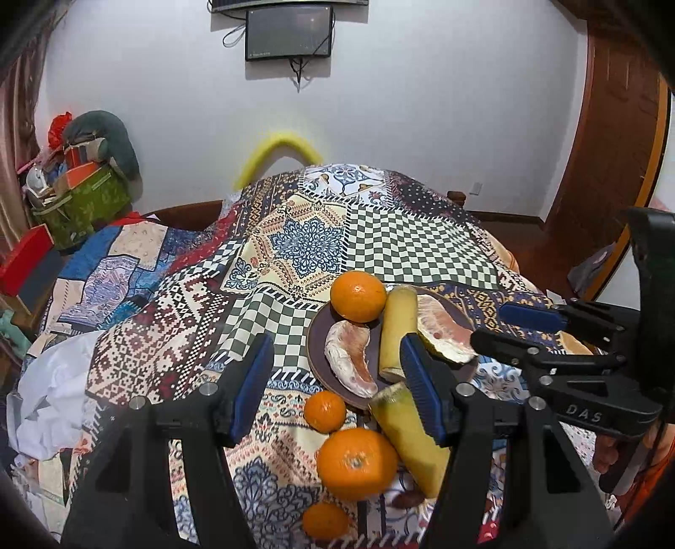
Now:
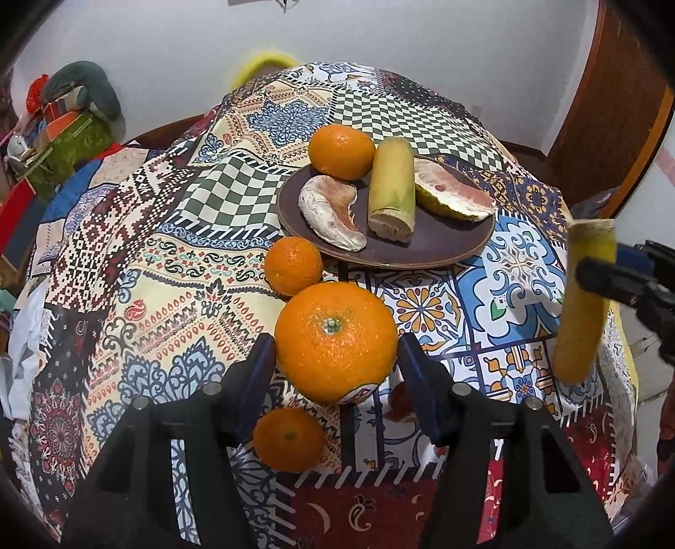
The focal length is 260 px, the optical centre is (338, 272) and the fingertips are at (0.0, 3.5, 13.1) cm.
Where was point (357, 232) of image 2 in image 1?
[370, 382]
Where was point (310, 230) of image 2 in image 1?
[335, 378]
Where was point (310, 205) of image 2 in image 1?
[336, 361]
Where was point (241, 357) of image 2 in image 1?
[290, 472]
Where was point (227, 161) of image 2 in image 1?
[260, 299]
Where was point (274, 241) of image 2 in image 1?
[307, 384]
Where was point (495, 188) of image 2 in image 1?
[486, 314]
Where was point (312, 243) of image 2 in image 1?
[338, 393]
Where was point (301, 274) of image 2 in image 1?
[332, 420]
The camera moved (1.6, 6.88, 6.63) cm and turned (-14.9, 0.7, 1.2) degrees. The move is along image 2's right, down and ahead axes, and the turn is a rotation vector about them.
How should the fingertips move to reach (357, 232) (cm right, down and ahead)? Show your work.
In image 1: (370, 382)
Lens distortion: too large to triangulate
Estimated depth ≈ 17.9 cm
Right of the camera = (x - centre x) · depth / focal length = (357 - 338) · 17.9 / 260 = 1.3 cm
Down from the camera = (y - centre y) · depth / focal length = (232 - 272) · 17.9 / 260 = -2.8 cm
Offset = (right, down, depth) - fingertips = (1.3, -2.8, 17.9) - (0.0, 3.5, 13.1) = (1.3, -6.3, 4.8) cm
Between the fingers? no
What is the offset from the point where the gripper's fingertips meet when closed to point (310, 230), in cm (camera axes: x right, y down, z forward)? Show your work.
In image 1: (335, 378)
Lens distortion: too large to triangulate
Estimated depth ≈ 18.4 cm
Right of the camera = (x - centre x) · depth / focal length = (310 - 338) · 18.4 / 260 = -2.0 cm
Down from the camera = (y - centre y) · depth / focal length = (230 - 272) · 18.4 / 260 = -3.0 cm
Offset = (right, down, depth) - fingertips = (-2.0, -3.0, 18.4) - (0.0, 3.5, 13.1) = (-2.0, -6.5, 5.3) cm
Between the fingers? no
